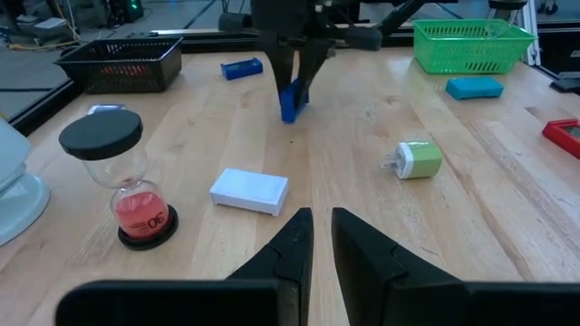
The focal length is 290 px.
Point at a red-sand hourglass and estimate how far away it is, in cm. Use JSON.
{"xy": [100, 139], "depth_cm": 17.1}
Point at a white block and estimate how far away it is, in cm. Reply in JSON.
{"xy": [250, 190], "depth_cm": 24.9}
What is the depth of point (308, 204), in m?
0.26
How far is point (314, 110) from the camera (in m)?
0.39
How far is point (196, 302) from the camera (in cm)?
3.5
